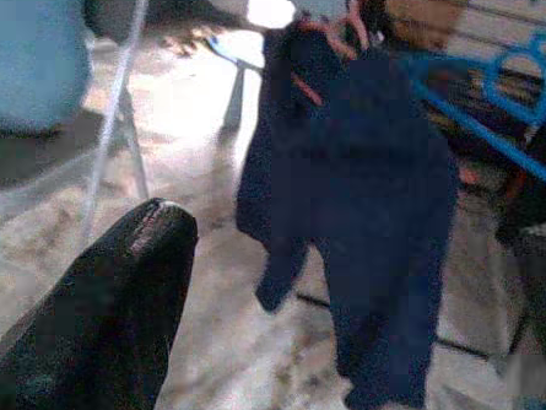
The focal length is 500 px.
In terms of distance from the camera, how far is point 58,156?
895mm

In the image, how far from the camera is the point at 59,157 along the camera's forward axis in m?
0.892

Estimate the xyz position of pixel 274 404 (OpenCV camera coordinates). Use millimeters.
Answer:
(3, 399, 983)

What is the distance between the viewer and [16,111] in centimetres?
86.4

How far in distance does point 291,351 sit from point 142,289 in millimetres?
1065

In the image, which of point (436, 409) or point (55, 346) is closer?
point (55, 346)

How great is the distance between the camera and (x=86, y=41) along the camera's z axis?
89.6cm

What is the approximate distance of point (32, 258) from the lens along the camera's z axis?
1211 millimetres

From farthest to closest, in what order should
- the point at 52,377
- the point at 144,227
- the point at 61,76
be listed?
the point at 61,76
the point at 144,227
the point at 52,377

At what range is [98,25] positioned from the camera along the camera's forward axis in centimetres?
88.3

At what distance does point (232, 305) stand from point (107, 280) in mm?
1134

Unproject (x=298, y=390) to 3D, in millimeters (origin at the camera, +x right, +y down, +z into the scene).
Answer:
(54, 385, 1014)

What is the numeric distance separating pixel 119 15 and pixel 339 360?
673 millimetres

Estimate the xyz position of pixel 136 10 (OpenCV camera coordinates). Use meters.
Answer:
(-0.233, -0.335, 0.874)

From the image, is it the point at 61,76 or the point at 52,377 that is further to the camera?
the point at 61,76

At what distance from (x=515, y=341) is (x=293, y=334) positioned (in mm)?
548

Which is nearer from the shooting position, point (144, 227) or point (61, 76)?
point (144, 227)

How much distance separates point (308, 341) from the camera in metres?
1.119

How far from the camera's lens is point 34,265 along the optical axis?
119.3 centimetres

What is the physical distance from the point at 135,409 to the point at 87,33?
93.9cm

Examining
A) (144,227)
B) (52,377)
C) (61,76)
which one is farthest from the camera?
(61,76)

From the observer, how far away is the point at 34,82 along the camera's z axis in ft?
2.801

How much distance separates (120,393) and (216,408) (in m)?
0.971
